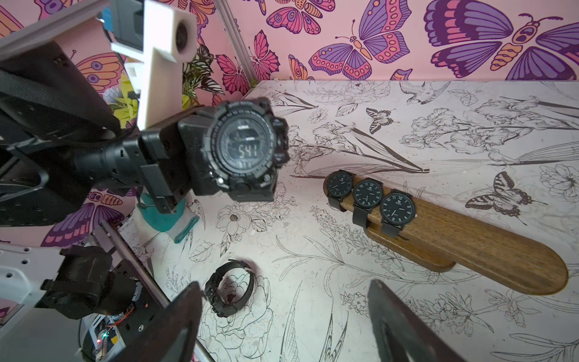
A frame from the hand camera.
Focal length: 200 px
The chunky black digital watch located at (244, 147) from the spot at (265, 39), distance? (in cm) Return JSON.
=> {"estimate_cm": 78.5}
The spot at (363, 93) from the stand located at (470, 247), distance? (in cm) Return JSON.
=> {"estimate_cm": 46.3}
The spot at (271, 288) from the spot at (322, 128), distance? (in cm) Return JSON.
=> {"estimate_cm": 38.0}
